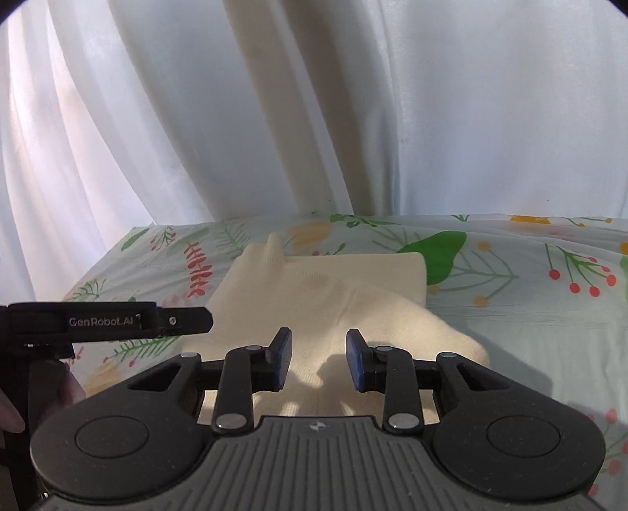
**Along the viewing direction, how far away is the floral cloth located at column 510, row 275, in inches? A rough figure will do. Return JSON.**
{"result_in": 8}

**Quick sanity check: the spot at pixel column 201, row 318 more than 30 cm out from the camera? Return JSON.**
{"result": false}

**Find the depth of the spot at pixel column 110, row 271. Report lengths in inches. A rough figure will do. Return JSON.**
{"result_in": 19}

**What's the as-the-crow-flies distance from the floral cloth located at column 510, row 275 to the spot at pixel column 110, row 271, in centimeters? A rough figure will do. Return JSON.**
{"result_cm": 65}

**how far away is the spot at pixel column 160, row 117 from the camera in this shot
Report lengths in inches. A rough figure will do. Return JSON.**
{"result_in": 14}

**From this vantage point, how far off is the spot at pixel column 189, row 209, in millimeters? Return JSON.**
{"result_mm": 523}

